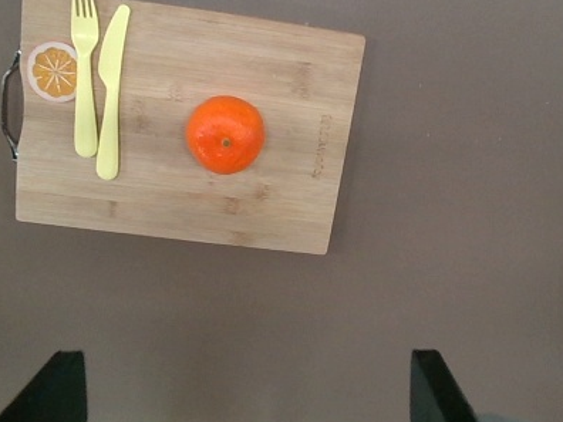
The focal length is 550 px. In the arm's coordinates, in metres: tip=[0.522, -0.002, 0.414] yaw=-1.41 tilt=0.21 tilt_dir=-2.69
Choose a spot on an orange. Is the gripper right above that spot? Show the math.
Orange: at (225, 130)
Where the gripper would land: (248, 106)
Error right in the picture ≈ -0.021 m
Error up in the picture ≈ -0.016 m
Picture right, in the arm's axes = (cos(yaw), sin(yaw)) = (cos(-1.41), sin(-1.41)) = (0.160, -0.987)
Picture up, in the arm's axes = (-sin(yaw), cos(yaw)) = (0.987, 0.160)
Move = error right * picture right + error up * picture up = -0.021 * (0.160, -0.987) + (-0.016) * (0.987, 0.160) = (-0.019, 0.018) m
New position = tip + move = (0.522, -0.002) + (-0.019, 0.018) = (0.503, 0.016) m
Length of the move = sqrt((-0.019)^2 + 0.018^2) = 0.026 m
Lined up (within 0.02 m)? 0.026 >= 0.02, so no
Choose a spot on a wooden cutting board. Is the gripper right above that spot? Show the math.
Wooden cutting board: at (189, 56)
Where the gripper would land: (248, 106)
Error right in the picture ≈ -0.055 m
Error up in the picture ≈ 0.044 m
Picture right, in the arm's axes = (cos(yaw), sin(yaw)) = (cos(-1.41), sin(-1.41)) = (0.160, -0.987)
Picture up, in the arm's axes = (-sin(yaw), cos(yaw)) = (0.987, 0.160)
Move = error right * picture right + error up * picture up = -0.055 * (0.160, -0.987) + 0.044 * (0.987, 0.160) = (0.035, 0.061) m
New position = tip + move = (0.522, -0.002) + (0.035, 0.061) = (0.557, 0.059) m
Length of the move = sqrt(0.035^2 + 0.061^2) = 0.070 m
Lined up (within 0.02 m)? 0.070 >= 0.02, so no
